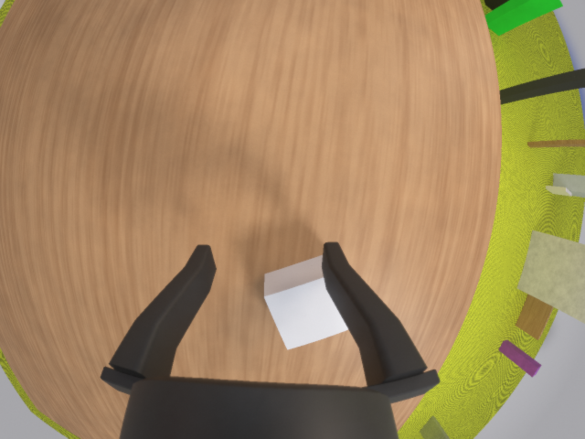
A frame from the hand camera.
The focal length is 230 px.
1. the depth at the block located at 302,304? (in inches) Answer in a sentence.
The distance from the camera to the block located at 302,304 is 5.2 in.
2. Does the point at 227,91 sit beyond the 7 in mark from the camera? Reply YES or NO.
NO
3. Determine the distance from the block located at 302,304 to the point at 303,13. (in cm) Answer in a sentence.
A string stretched from the block located at 302,304 to the point at 303,13 would measure 21.1 cm.
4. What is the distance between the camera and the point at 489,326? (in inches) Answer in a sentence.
The estimated depth of the point at 489,326 from the camera is 54.7 in.
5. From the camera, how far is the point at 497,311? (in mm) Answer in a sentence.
In camera coordinates, the point at 497,311 has a depth of 1373 mm.
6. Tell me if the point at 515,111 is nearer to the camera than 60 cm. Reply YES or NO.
NO
